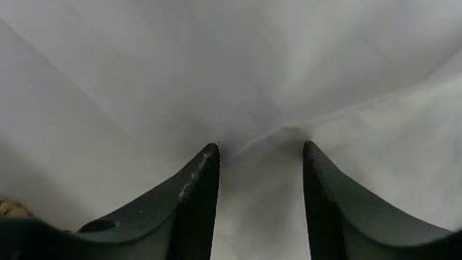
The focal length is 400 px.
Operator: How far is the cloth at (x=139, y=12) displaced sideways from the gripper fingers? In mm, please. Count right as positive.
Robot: -41
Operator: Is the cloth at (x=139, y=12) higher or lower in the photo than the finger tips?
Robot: higher
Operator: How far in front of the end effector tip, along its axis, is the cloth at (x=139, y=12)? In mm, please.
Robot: 31
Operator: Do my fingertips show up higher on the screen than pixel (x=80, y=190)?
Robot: yes
